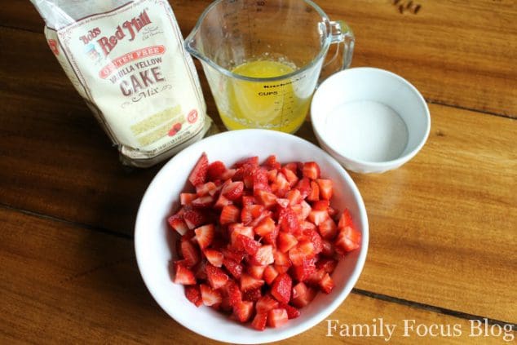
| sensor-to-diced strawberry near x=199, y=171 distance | 610 mm |
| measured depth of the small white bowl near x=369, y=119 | 675 mm |
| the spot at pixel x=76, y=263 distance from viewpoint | 620 mm |
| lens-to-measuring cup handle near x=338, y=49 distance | 687 mm |
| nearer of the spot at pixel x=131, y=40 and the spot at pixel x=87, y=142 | the spot at pixel x=131, y=40 |
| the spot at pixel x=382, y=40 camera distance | 733 mm |
